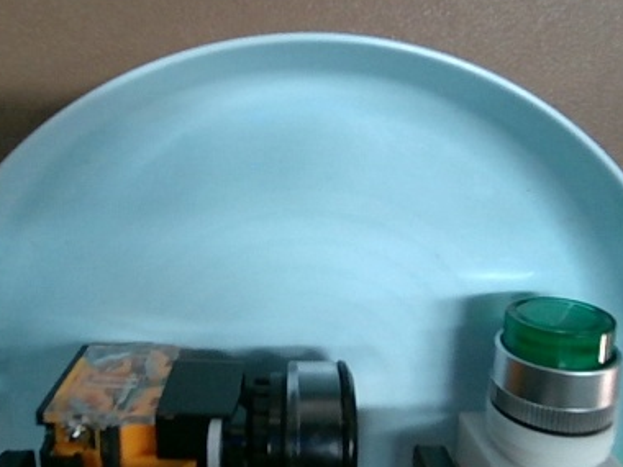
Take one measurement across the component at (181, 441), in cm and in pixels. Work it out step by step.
True size ≈ 6.6 cm
Edges: (44, 439), (356, 444)
Apparent size = √((356 - 44)² + (444 - 439)²) = 312 px
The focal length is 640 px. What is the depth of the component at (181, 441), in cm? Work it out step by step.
Distance = focal length × true size / apparent size = 640 × 6.6 / 312 = 13.5 cm
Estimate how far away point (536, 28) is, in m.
0.145
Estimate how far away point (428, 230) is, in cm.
15.2
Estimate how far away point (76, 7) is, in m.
0.143
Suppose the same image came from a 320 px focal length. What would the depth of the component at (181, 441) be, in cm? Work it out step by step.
Distance = focal length × true size / apparent size = 320 × 6.6 / 312 = 6.8 cm
